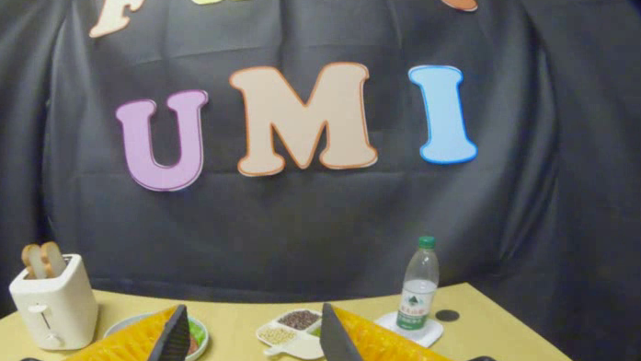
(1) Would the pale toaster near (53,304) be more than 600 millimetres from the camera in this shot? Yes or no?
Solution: no
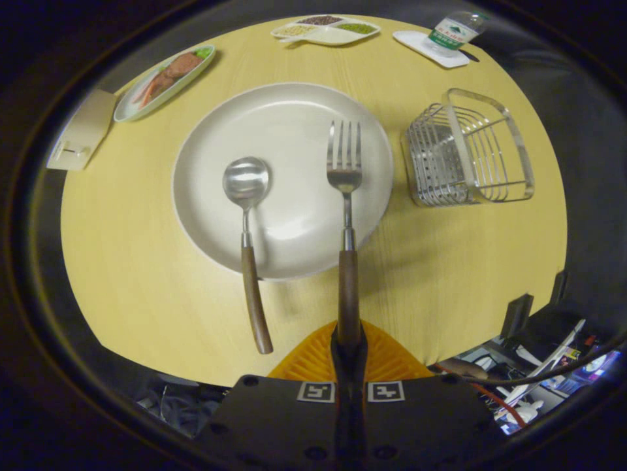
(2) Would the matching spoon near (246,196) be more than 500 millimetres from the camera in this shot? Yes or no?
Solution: no
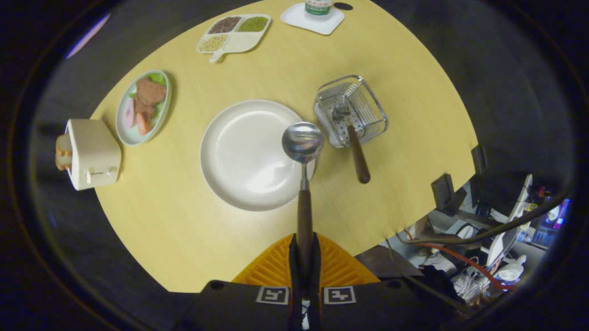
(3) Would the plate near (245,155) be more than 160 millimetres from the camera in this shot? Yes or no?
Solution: yes
